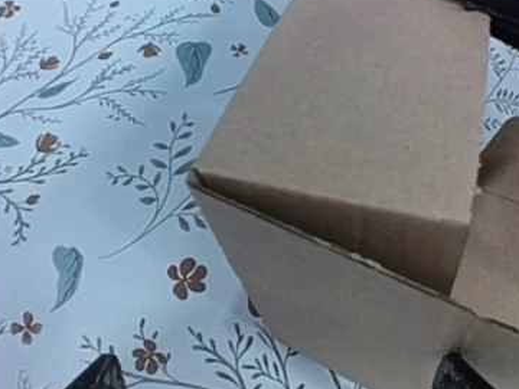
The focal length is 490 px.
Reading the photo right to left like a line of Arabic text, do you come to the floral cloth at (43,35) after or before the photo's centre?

after

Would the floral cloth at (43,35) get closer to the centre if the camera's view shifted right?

no

